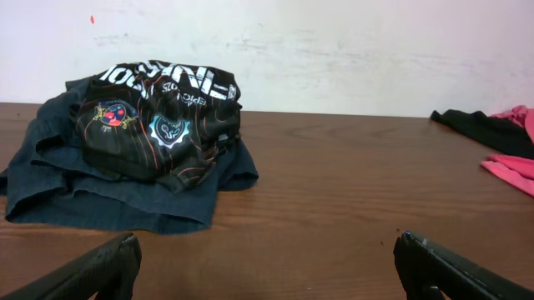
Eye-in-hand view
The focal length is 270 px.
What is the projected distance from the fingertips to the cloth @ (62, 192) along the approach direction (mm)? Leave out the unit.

179

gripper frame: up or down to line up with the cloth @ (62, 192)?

down

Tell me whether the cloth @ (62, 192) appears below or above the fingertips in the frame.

above

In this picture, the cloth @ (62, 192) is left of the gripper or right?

left

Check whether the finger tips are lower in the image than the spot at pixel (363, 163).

yes

